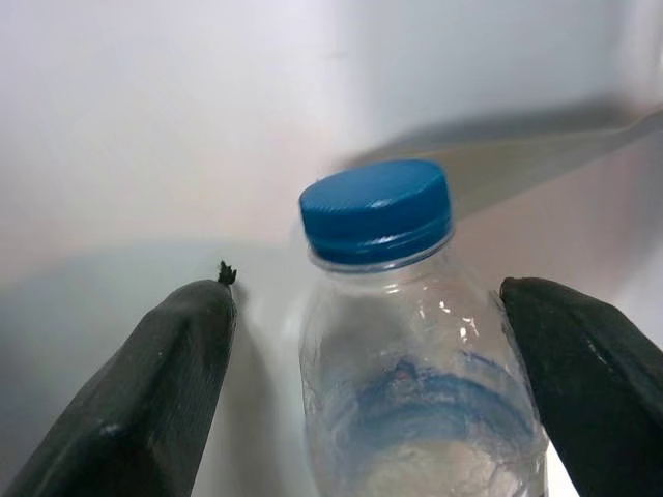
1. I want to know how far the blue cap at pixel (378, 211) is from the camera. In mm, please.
Maybe 70 mm.
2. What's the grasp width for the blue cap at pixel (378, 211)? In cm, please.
Around 2.9 cm across.
